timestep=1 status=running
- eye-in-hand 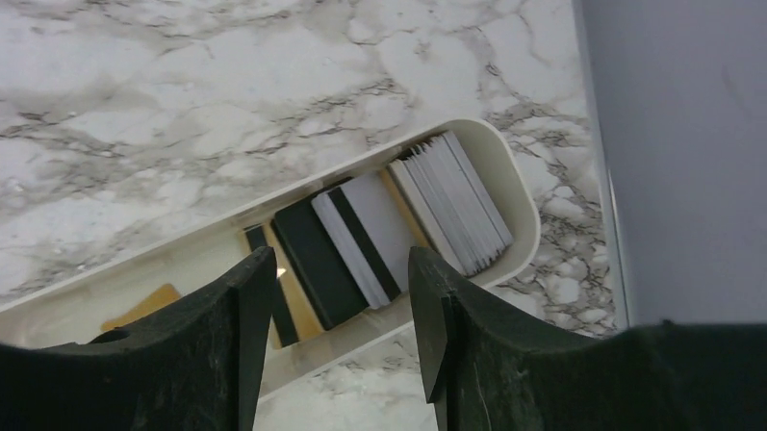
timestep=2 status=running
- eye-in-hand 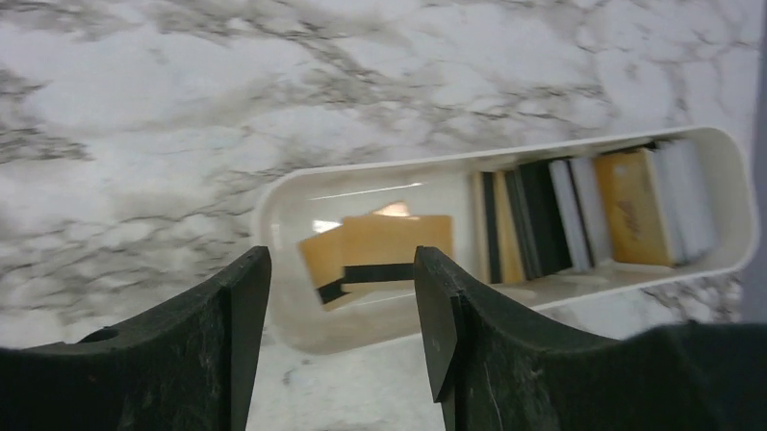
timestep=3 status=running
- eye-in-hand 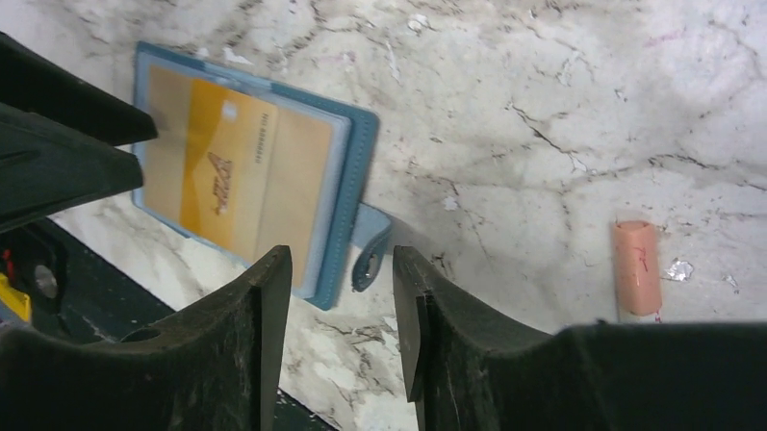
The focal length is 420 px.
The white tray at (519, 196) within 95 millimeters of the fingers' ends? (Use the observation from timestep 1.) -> No
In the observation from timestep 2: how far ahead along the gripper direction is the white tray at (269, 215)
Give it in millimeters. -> Around 103 millimeters to go.
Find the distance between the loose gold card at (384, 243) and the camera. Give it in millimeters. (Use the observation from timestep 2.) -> The loose gold card at (384, 243) sits about 311 millimeters away.
